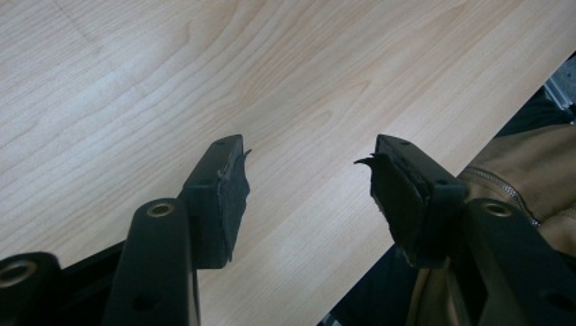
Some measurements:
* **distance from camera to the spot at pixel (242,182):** 106 millimeters.
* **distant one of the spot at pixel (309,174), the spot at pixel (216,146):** The spot at pixel (309,174).
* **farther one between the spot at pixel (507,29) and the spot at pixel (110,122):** The spot at pixel (507,29).
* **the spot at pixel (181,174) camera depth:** 233 millimeters.
